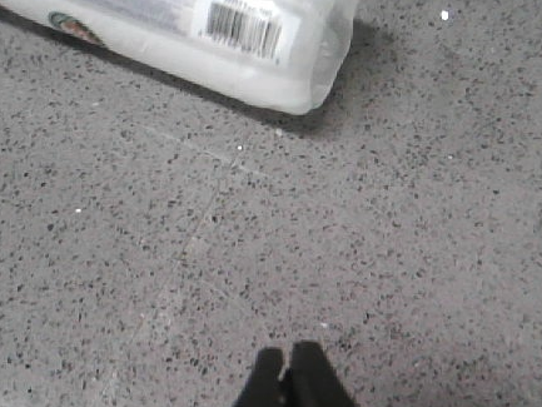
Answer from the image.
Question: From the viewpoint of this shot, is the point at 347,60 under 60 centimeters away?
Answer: Yes

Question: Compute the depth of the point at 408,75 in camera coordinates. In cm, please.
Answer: Approx. 31.2 centimeters

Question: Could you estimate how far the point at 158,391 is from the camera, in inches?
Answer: Approx. 9.9 inches

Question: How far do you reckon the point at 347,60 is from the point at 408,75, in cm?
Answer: Approx. 3.2 centimeters

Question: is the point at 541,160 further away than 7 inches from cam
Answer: Yes

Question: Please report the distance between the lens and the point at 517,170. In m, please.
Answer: Approx. 0.287 meters

